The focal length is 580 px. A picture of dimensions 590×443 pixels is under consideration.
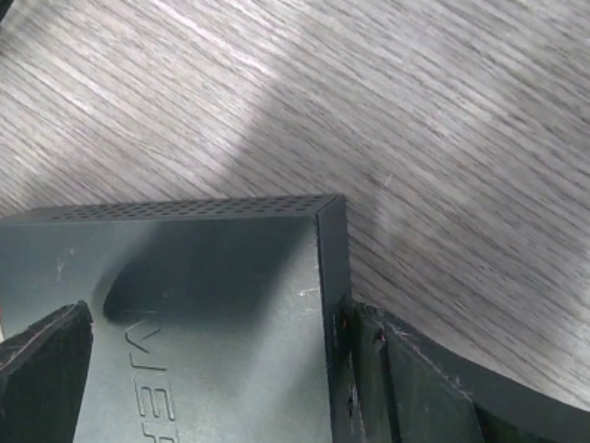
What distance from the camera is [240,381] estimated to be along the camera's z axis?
0.139 metres

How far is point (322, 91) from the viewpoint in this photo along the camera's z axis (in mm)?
143

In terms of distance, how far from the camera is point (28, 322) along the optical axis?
157 millimetres

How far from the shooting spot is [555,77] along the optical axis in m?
0.128

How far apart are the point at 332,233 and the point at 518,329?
0.050 metres

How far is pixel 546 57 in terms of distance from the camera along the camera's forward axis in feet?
0.420

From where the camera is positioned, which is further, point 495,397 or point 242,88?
point 242,88

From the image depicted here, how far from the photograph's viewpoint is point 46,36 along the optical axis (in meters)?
0.163

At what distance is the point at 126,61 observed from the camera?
157mm

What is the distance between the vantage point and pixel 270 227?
126mm

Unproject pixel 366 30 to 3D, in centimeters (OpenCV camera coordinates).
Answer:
(1.6, -4.4, 13.7)

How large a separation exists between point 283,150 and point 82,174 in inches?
2.54

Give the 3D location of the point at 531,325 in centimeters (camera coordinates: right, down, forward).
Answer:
(5.5, 2.5, 14.1)

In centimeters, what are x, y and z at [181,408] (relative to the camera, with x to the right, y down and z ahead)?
(-3.0, 4.9, 14.7)

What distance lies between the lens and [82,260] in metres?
0.146

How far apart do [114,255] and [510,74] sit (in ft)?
0.328

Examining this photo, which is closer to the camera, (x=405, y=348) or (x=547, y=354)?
(x=405, y=348)

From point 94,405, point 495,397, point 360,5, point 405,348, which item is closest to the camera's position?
point 495,397

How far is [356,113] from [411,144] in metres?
0.015

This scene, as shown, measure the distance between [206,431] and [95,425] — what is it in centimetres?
3.6

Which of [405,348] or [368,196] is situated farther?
[368,196]

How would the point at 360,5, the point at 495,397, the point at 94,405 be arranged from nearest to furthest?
the point at 495,397, the point at 360,5, the point at 94,405

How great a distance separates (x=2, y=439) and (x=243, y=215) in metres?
0.066
